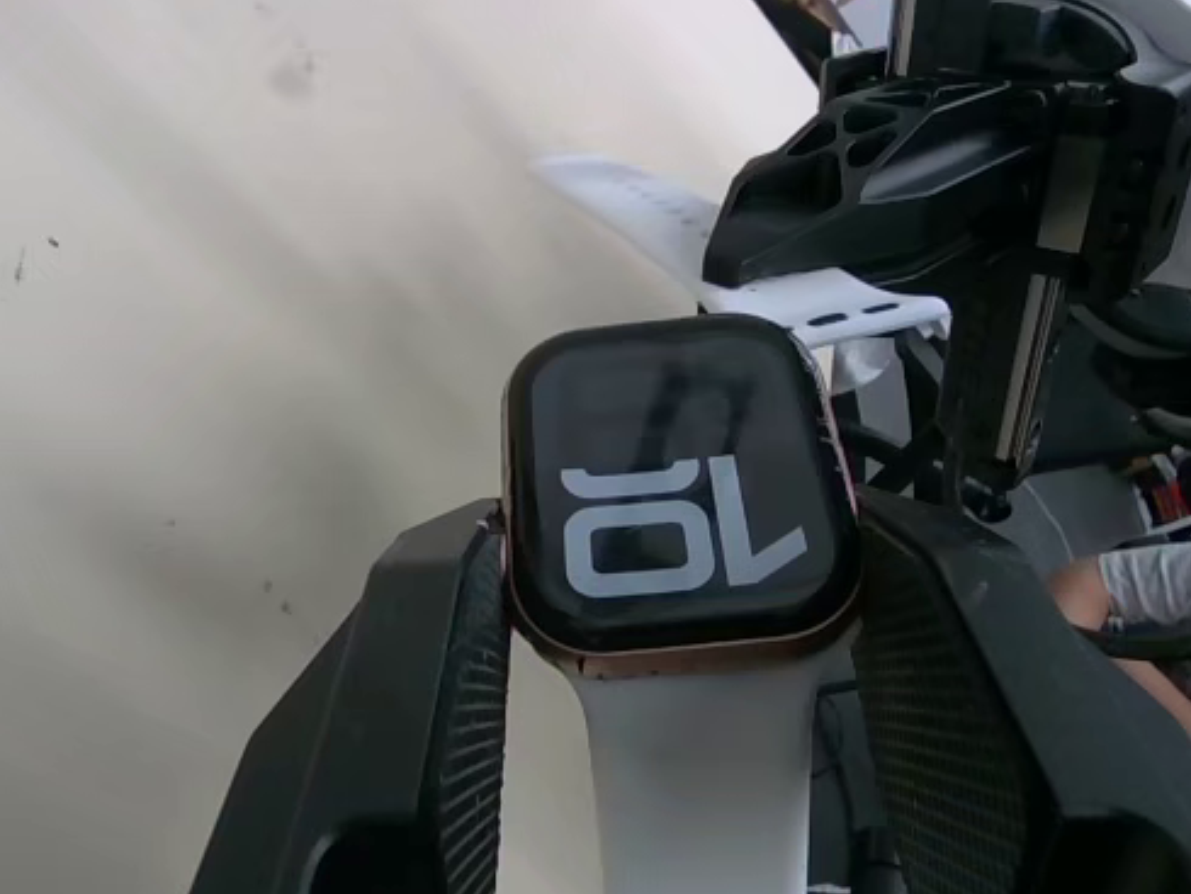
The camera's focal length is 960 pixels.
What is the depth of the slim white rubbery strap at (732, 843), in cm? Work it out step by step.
Physical size ≈ 2.0 cm
Edge pixels: (603, 858), (806, 836)
Size in the image = √((806 − 603)² + (858 − 836)²) = 204 px
Depth = focal length × physical size ÷ size in the image = 960 × 2.0 ÷ 204 = 9.4 cm
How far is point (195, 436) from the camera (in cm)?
16.3
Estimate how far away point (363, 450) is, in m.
0.189
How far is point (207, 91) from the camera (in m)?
0.200
